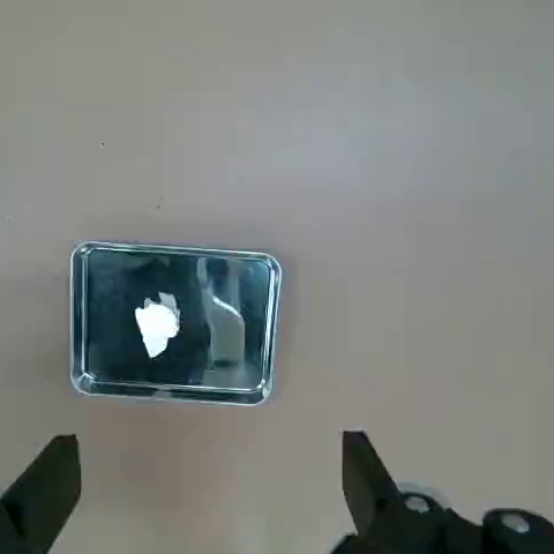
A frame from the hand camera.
Input: depth of the metal tray @ (174,322)
A. 194 mm
B. 337 mm
C. 586 mm
Output: C
Input: What side-to-side motion aligns the claw with the metal tray @ (174,322)?
A. 77 mm right
B. 77 mm left
Output: B
